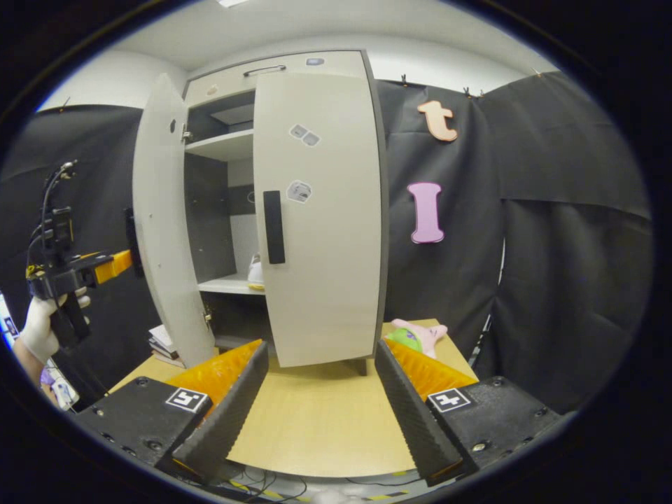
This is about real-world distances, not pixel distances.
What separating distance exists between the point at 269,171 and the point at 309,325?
0.38m

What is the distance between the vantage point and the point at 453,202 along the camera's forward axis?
95.2 centimetres

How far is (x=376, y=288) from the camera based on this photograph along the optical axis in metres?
0.49

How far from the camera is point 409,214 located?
979 mm

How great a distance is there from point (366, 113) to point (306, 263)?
0.40 metres

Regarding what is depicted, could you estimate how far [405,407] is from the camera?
0.08 m

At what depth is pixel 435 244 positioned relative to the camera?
3.277ft

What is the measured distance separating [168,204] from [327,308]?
469 millimetres

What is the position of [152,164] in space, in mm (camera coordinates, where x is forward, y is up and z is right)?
(328, 226, -396)

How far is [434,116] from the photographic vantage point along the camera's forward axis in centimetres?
86.8

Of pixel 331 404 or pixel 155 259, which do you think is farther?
pixel 331 404

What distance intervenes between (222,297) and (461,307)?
1160mm

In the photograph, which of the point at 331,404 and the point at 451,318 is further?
the point at 451,318

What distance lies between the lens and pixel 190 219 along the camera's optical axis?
0.51m

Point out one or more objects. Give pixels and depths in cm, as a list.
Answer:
- shoe (255, 269): 53.5 cm

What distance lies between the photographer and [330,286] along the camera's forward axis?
1.527ft

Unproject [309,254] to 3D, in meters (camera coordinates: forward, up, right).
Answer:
(0.438, -0.005, -0.051)

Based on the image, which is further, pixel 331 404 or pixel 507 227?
pixel 507 227
